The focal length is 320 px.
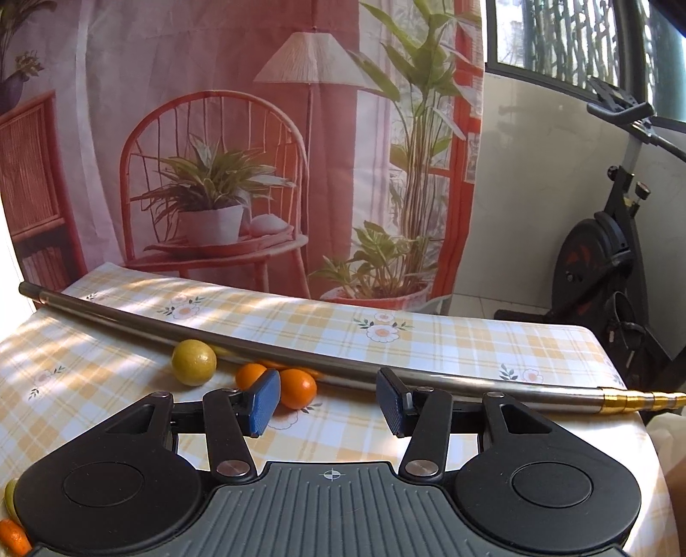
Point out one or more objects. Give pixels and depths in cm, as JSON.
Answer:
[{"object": "exercise bike", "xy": [600, 257], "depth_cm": 74.3}, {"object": "oranges", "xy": [298, 388], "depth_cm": 27.4}, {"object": "yellow-green citrus", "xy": [194, 362], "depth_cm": 28.6}, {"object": "table", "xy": [429, 343], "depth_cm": 36.8}, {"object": "metal pole", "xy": [343, 364], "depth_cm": 29.8}]

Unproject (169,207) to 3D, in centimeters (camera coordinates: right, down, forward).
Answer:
(-33.8, -19.5, 60.0)

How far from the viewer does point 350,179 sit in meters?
0.713

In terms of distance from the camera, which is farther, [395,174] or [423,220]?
[423,220]

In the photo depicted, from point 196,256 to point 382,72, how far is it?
1.969 ft

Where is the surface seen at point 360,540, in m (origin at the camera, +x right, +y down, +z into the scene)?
(0.005, 0.037, 0.039)

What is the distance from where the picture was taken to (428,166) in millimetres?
748

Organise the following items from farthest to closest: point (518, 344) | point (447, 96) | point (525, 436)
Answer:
point (447, 96) → point (518, 344) → point (525, 436)

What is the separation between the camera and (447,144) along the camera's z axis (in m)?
0.731

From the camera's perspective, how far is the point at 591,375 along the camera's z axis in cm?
29.5

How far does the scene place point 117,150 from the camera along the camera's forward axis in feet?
1.617

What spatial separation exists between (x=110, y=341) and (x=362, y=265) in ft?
2.095

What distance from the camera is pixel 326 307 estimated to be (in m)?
0.441

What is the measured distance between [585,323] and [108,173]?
1.382m

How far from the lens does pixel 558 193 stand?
1012 mm

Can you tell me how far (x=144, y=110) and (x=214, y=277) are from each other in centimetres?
41.0

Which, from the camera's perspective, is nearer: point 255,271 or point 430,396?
point 430,396

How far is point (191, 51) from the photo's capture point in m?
0.439
